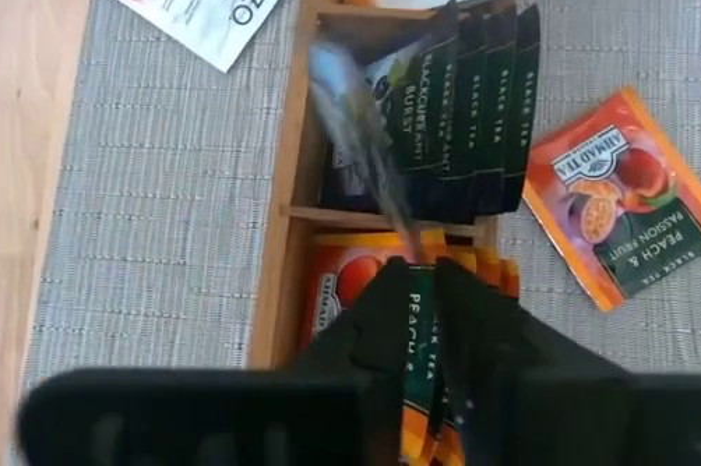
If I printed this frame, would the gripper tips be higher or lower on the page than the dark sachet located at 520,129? The gripper tips are lower in the frame.
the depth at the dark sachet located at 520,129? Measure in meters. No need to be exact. 0.14 m from the camera.
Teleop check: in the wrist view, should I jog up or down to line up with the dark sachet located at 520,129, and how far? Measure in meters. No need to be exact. Roughly 0.03 m up.
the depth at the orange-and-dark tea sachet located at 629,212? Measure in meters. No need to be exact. The depth is 0.19 m.
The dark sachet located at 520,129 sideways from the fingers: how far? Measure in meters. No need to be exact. For the dark sachet located at 520,129: 0.03 m to the right.
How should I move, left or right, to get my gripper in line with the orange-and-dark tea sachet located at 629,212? The answer is right.
